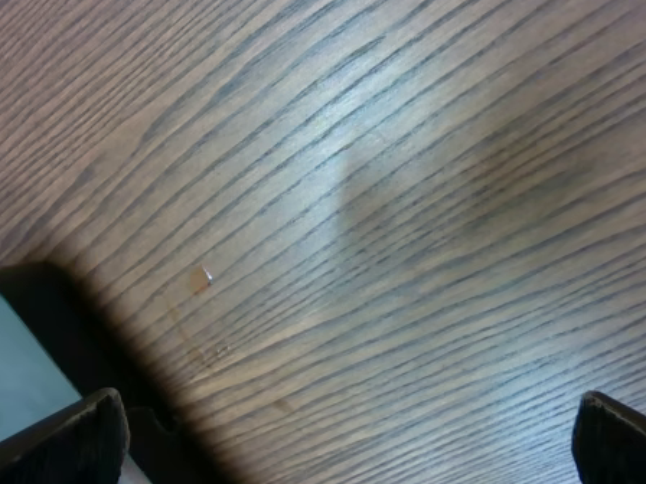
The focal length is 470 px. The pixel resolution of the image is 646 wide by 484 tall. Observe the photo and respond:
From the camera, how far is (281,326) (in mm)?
233

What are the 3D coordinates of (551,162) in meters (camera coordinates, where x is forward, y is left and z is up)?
(0.186, -0.094, 0.033)

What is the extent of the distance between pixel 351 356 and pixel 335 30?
0.148 metres

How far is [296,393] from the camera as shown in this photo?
0.241 metres

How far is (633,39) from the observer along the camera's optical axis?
0.556ft

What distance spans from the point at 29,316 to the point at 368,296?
6.03 inches

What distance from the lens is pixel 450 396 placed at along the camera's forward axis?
0.223 metres

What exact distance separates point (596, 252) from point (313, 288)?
0.412 ft

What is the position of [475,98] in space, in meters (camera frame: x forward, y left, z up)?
(0.187, -0.062, 0.058)

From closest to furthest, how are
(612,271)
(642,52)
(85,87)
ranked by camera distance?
(642,52) < (612,271) < (85,87)

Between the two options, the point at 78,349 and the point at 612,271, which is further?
the point at 78,349

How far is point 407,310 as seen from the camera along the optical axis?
216mm

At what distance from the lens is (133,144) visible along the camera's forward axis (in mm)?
225

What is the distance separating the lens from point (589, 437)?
8.7cm

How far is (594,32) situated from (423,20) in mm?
65

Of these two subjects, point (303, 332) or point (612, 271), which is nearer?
point (612, 271)

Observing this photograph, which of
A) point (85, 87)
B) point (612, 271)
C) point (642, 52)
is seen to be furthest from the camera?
point (85, 87)

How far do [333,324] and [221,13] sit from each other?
14.8 centimetres

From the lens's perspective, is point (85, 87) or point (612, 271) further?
point (85, 87)

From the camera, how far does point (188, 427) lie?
0.856 ft

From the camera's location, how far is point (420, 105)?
192mm

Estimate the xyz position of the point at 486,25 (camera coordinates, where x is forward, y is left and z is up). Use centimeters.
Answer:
(18.0, -6.4, 8.5)

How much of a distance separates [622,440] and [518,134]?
138mm
